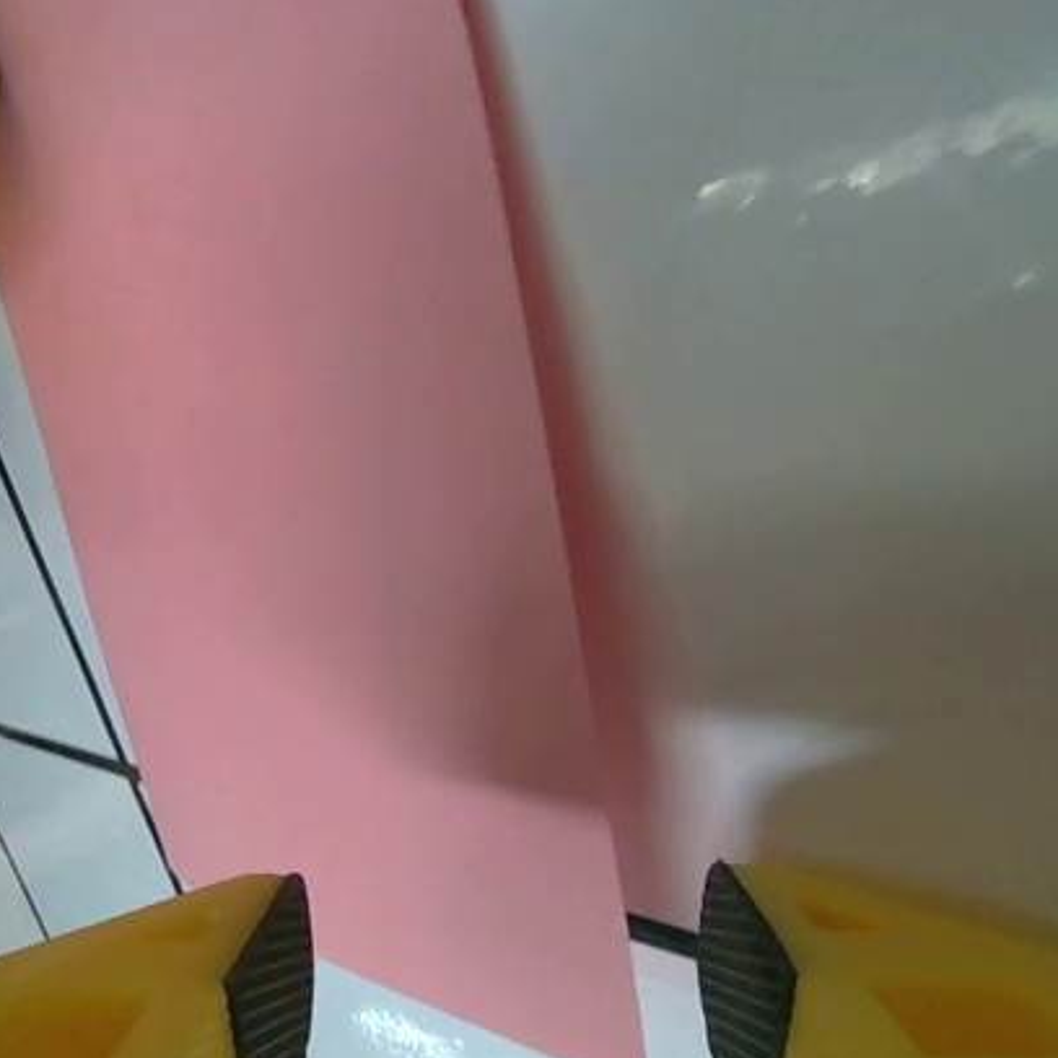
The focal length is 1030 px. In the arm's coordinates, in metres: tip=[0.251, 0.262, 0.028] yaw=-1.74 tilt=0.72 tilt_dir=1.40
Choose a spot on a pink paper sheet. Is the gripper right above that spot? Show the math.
Pink paper sheet: pixel (245, 221)
Spot straight below the gripper: (615, 821)
Gap right in the picture ~ -0.047 m
Gap up in the picture ~ 0.056 m
Picture right, in the arm's axes = (cos(yaw), sin(yaw)) = (cos(-1.74), sin(-1.74)) = (-0.168, -0.986)
Picture up, in the arm's axes = (-sin(yaw), cos(yaw)) = (0.986, -0.168)
Move = gap right * picture right + gap up * picture up = -0.047 * (-0.168, -0.986) + 0.056 * (0.986, -0.168) = (0.063, 0.037) m
New position = tip + move = (0.251, 0.262) + (0.063, 0.037) = (0.314, 0.299) m
Distance to move = sqrt(0.063**2 + 0.037**2) = 0.073 m
Lined up (within 0.02 m)? 0.073 >= 0.02, so no
